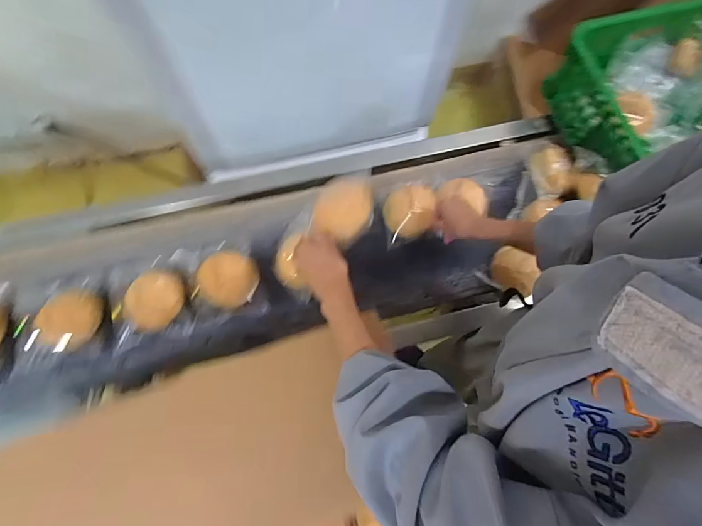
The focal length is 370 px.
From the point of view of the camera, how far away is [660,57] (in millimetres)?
765

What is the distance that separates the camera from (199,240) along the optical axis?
707mm

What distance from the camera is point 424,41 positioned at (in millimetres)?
898

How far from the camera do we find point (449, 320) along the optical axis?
0.696 metres

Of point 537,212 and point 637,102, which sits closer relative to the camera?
point 537,212

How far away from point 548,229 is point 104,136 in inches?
66.64

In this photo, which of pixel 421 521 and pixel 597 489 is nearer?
pixel 597 489

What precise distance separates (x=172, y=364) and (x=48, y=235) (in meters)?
0.338

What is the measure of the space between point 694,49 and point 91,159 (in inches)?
79.39

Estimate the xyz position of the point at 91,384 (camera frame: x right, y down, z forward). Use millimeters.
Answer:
(-455, 213, 644)

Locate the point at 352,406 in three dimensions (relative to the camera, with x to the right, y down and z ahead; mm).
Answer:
(2, 141, 360)

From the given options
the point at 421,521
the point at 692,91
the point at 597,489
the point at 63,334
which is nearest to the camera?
the point at 597,489

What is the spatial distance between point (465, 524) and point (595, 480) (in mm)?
88

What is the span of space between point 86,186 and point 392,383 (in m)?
1.586

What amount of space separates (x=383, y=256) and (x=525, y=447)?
0.466 m

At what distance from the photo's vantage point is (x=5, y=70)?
1.201 metres

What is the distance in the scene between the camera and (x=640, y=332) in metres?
0.118

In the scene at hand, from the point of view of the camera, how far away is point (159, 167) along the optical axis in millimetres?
1554

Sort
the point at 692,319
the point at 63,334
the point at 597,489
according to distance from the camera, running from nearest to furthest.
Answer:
the point at 692,319
the point at 597,489
the point at 63,334

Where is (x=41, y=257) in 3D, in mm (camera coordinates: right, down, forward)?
(-574, -11, 680)

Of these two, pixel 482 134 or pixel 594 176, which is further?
pixel 482 134

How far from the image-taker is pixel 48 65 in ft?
3.985

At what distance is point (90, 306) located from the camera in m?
0.649
